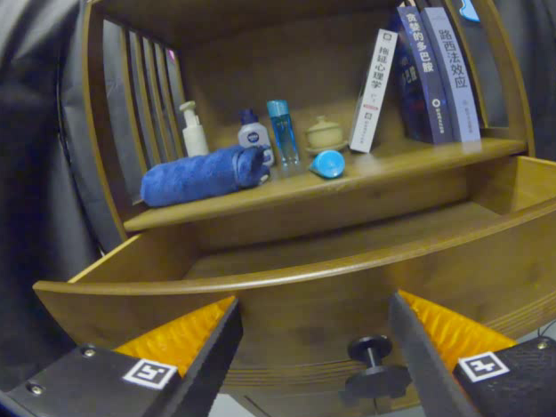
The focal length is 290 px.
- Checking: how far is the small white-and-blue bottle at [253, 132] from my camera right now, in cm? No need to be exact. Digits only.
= 56
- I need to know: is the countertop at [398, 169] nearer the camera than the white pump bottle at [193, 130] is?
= Yes
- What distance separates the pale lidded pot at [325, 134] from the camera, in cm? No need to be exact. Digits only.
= 52
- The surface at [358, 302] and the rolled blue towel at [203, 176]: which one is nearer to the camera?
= surface at [358, 302]
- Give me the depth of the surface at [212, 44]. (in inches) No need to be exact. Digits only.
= 22
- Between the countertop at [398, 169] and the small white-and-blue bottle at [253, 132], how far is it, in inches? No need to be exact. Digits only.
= 14
